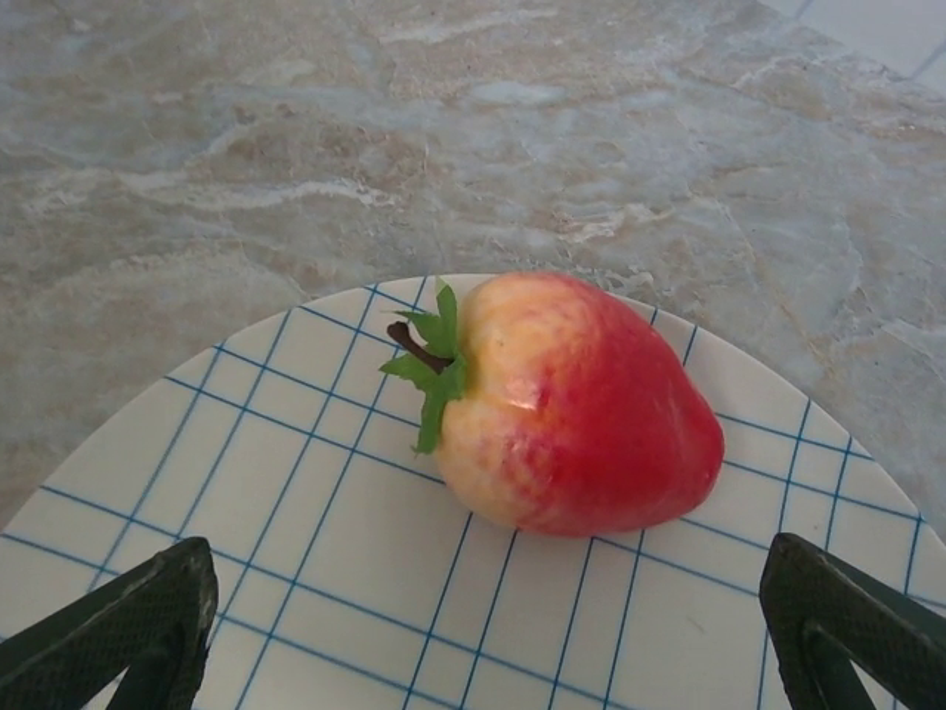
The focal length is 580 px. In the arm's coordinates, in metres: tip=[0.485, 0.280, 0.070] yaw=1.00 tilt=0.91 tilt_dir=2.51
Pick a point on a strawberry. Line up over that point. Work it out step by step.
Strawberry: at (569, 404)
Going straight down, the gripper lands at: (473, 591)
Offset right in the image ≈ 0.015 m
Offset up in the image ≈ 0.030 m
Image right, in the arm's axes = (cos(yaw), sin(yaw)) = (cos(1.00), sin(1.00)) = (0.540, 0.841)
Image up, in the arm's axes = (-sin(yaw), cos(yaw)) = (-0.841, 0.540)
Move = offset right × image right + offset up × image up = 0.015 × (0.540, 0.841) + 0.030 × (-0.841, 0.540) = (-0.017, 0.029) m
Target = tip + move = (0.485, 0.280) + (-0.017, 0.029) = (0.468, 0.309) m
Distance to move = √((-0.017)² + 0.029²) = 0.034 m
Already lined up (within 0.02 m)? 0.034 ≥ 0.02, so no
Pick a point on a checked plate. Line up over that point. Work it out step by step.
Checked plate: at (253, 490)
Going straight down, the gripper lands at: (473, 591)
Offset right in the image ≈ -0.058 m
Offset up in the image ≈ 0.023 m
Image right, in the arm's axes = (cos(yaw), sin(yaw)) = (cos(1.00), sin(1.00)) = (0.540, 0.841)
Image up, in the arm's axes = (-sin(yaw), cos(yaw)) = (-0.841, 0.540)
Move = offset right × image right + offset up × image up = -0.058 × (0.540, 0.841) + 0.023 × (-0.841, 0.540) = (-0.051, -0.036) m
Target = tip + move = (0.485, 0.280) + (-0.051, -0.036) = (0.434, 0.244) m
Distance to move = √((-0.051)² + (-0.036)²) = 0.062 m
Already lined up (within 0.02 m)? 0.062 ≥ 0.02, so no
